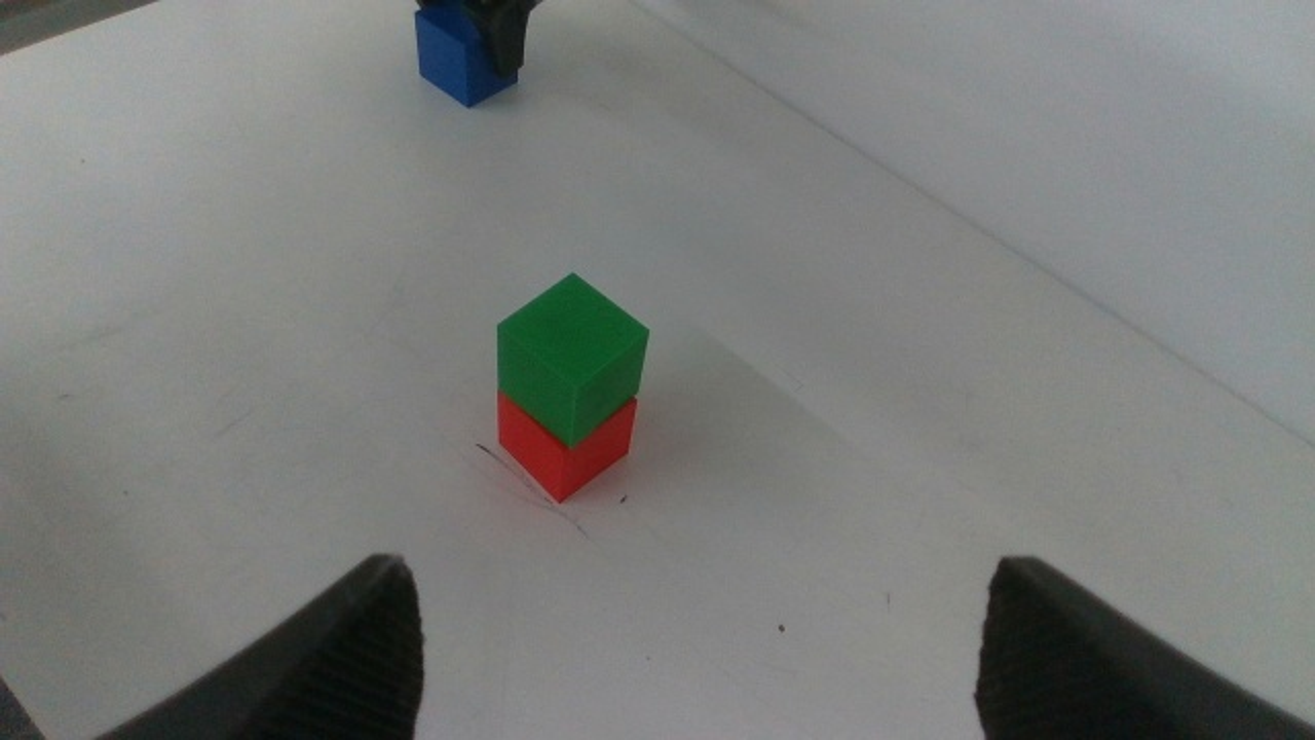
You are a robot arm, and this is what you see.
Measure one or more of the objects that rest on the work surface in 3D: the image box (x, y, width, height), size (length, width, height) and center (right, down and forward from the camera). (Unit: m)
- red cube: [497, 391, 140, 113]; [0.068, 0.037, 0.045]; [-0.049, 0.044, 0.472] m

